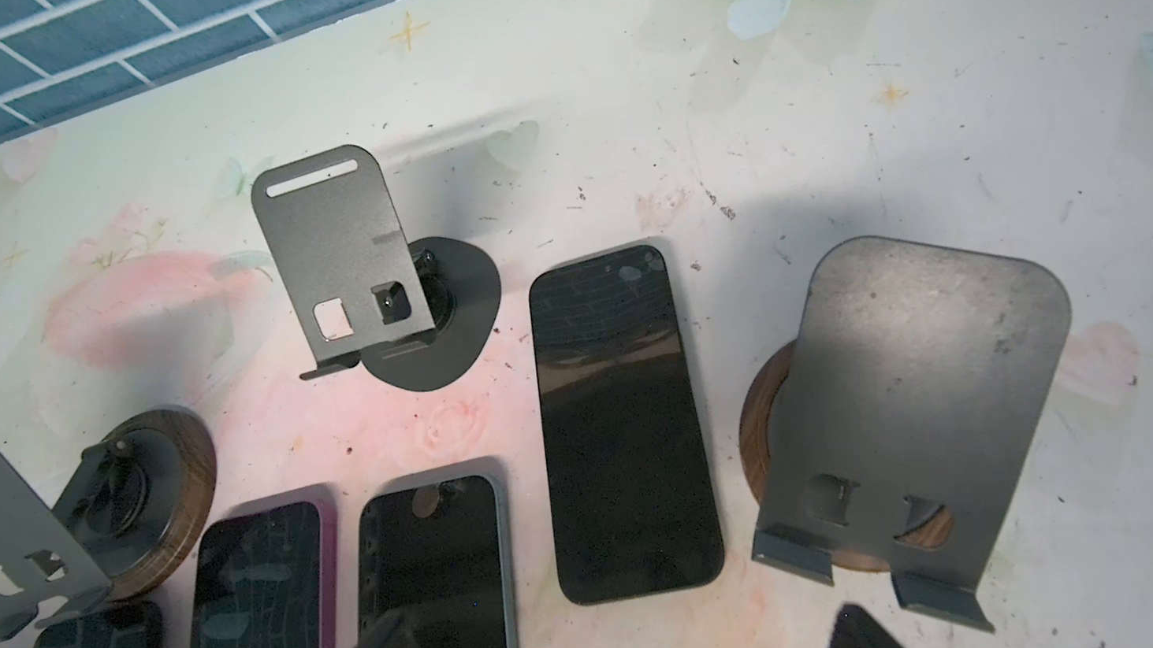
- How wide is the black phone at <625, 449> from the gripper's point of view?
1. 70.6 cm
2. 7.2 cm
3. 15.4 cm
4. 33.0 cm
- 2
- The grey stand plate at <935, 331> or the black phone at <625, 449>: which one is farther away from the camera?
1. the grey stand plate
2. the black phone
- 2
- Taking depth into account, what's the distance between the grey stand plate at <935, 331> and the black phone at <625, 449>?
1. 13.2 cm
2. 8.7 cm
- 1
